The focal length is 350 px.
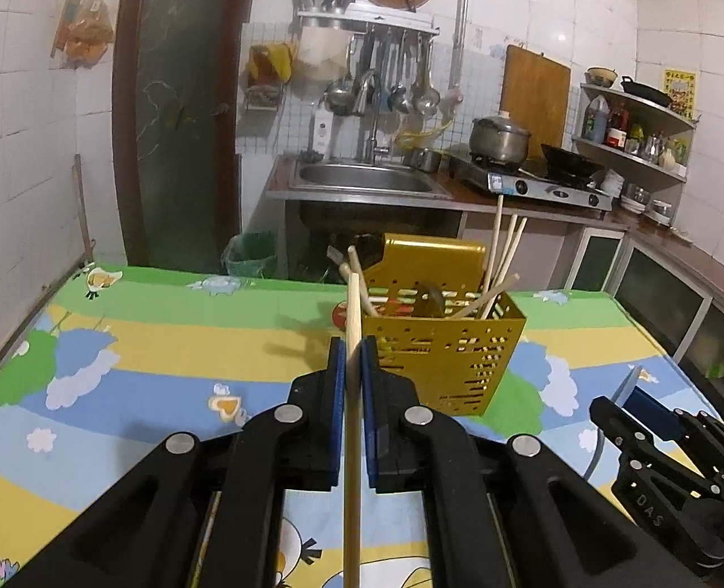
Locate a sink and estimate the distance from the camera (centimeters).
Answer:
(369, 178), 116.1 centimeters

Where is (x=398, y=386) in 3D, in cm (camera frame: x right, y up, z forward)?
(1.0, -2.6, 9.6)

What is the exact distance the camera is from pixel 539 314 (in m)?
0.542

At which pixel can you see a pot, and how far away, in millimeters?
[498, 141], 1140 millimeters

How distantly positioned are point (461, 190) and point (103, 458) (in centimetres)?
124.3

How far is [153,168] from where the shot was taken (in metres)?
1.336

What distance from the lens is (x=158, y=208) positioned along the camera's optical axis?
1.447m

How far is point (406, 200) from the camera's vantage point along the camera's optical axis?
3.270 ft

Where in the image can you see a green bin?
(252,254)

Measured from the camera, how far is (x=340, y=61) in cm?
111.4

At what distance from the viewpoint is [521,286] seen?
135.7cm

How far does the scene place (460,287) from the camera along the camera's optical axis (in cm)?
35.3

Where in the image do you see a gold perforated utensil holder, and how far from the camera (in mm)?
(442,348), 296 mm

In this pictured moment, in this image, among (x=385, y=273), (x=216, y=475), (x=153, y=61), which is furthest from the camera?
(x=153, y=61)

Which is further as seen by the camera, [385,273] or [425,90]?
[425,90]

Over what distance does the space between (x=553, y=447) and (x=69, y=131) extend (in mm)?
1982

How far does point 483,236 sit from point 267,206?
94.7 centimetres

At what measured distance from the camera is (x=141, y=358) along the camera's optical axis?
350 millimetres

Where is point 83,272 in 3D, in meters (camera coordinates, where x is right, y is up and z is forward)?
(-0.468, 0.024, 0.447)

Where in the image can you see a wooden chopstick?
[351,466]

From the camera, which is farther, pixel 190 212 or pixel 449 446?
pixel 190 212

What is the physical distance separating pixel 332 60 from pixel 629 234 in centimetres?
147.8
